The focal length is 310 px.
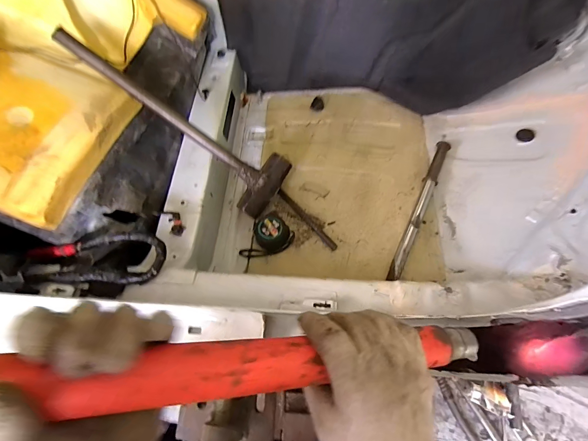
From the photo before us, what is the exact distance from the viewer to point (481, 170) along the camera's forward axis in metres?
0.612

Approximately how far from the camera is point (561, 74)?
61.1 centimetres

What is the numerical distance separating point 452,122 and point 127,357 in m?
0.724

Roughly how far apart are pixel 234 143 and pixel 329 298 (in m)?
0.444

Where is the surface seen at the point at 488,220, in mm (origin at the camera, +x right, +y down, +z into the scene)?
(355, 0, 565)

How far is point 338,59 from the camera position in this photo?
2.378 feet

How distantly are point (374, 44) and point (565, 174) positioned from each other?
45.1 centimetres

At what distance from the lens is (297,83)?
77.3 cm

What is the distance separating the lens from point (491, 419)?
0.745 metres

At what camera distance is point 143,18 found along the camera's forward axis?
0.592 m

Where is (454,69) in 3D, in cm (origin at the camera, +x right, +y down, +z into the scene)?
(32.5, -30.7, 63.0)

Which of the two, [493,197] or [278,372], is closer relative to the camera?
[278,372]

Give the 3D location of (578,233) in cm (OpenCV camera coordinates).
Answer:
(42.7, 1.9, 46.5)

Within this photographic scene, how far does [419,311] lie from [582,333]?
22.8cm

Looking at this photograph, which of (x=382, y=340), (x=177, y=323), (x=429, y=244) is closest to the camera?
(x=382, y=340)

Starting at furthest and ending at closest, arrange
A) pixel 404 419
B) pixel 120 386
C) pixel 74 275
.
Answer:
1. pixel 74 275
2. pixel 404 419
3. pixel 120 386

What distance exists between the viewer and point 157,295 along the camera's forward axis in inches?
18.93

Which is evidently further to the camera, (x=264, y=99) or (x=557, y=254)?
(x=264, y=99)

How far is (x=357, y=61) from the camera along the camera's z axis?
28.22 inches

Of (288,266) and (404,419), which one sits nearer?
(404,419)

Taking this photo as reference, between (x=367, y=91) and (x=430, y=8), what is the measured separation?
0.192 metres

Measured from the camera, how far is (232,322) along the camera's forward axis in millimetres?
448

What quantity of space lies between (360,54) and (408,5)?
4.96 inches
